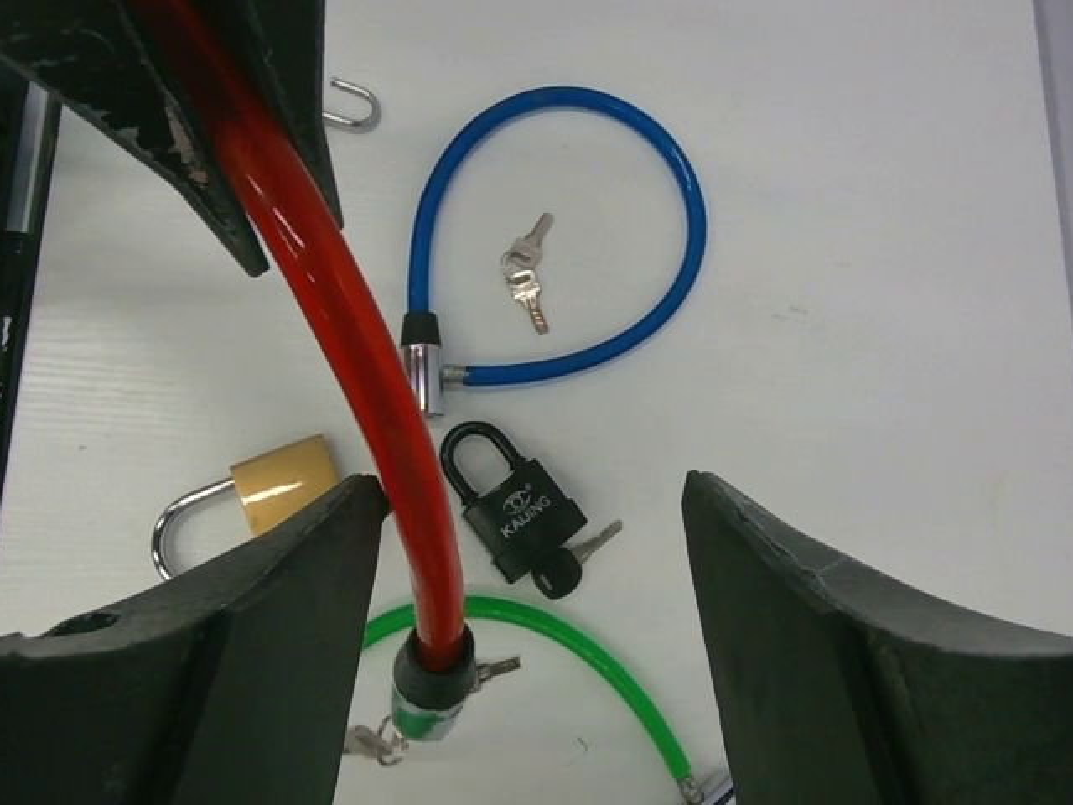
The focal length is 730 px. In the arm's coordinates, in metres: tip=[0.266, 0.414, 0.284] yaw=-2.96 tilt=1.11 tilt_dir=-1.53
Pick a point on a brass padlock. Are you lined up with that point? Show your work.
Brass padlock: at (279, 478)
Going straight down, the gripper lands at: (409, 531)
Offset right in the image ~ -0.070 m
Offset up in the image ~ 0.026 m
Image right, in the arm's axes = (cos(yaw), sin(yaw)) = (cos(-2.96), sin(-2.96)) = (-0.984, -0.181)
Image up, in the arm's axes = (-sin(yaw), cos(yaw)) = (0.181, -0.984)
Move = offset right * image right + offset up * image up = -0.070 * (-0.984, -0.181) + 0.026 * (0.181, -0.984) = (0.074, -0.013) m
Goal = tip + move = (0.266, 0.414) + (0.074, -0.013) = (0.340, 0.401) m
Length of the move = sqrt(0.074**2 + (-0.013)**2) = 0.075 m
Lined up (within 0.02 m)? 0.075 >= 0.02, so no
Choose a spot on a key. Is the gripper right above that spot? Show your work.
Key: at (560, 569)
Going straight down, the gripper lands at: (409, 531)
Offset right in the image ~ 0.086 m
Offset up in the image ~ -0.021 m
Image right, in the arm's axes = (cos(yaw), sin(yaw)) = (cos(-2.96), sin(-2.96)) = (-0.984, -0.181)
Image up, in the arm's axes = (-sin(yaw), cos(yaw)) = (0.181, -0.984)
Move = offset right * image right + offset up * image up = 0.086 * (-0.984, -0.181) + (-0.021) * (0.181, -0.984) = (-0.088, 0.005) m
Goal = tip + move = (0.266, 0.414) + (-0.088, 0.005) = (0.178, 0.419) m
Length of the move = sqrt((-0.088)**2 + 0.005**2) = 0.088 m
Lined up (within 0.02 m)? 0.088 >= 0.02, so no
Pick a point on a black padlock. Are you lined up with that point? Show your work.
Black padlock: at (525, 519)
Going straight down, the gripper lands at: (409, 531)
Offset right in the image ~ 0.060 m
Offset up in the image ~ 0.006 m
Image right, in the arm's axes = (cos(yaw), sin(yaw)) = (cos(-2.96), sin(-2.96)) = (-0.984, -0.181)
Image up, in the arm's axes = (-sin(yaw), cos(yaw)) = (0.181, -0.984)
Move = offset right * image right + offset up * image up = 0.060 * (-0.984, -0.181) + 0.006 * (0.181, -0.984) = (-0.058, -0.017) m
Goal = tip + move = (0.266, 0.414) + (-0.058, -0.017) = (0.208, 0.397) m
Length of the move = sqrt((-0.058)**2 + (-0.017)**2) = 0.060 m
Lined up (within 0.02 m)? 0.060 >= 0.02, so no
